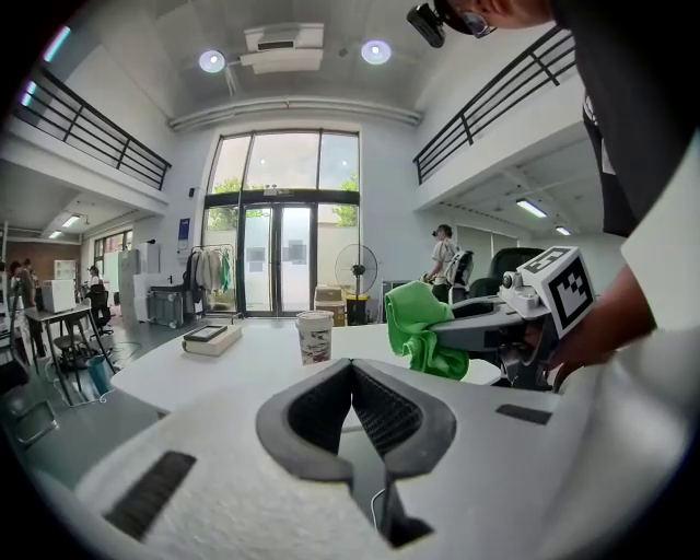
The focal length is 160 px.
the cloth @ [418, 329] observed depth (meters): 0.17
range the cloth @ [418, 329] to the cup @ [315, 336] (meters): 0.24
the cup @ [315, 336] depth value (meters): 0.34
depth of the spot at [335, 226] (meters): 3.43
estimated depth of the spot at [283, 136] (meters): 3.08
